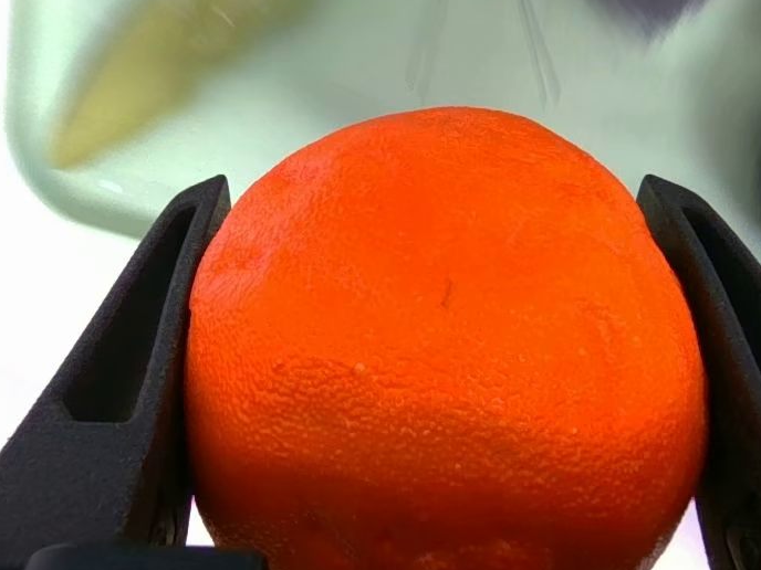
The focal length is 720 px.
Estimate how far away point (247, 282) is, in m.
0.086
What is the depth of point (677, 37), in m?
0.192
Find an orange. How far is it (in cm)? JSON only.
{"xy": [446, 375], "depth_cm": 7.6}
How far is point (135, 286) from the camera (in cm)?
9.8
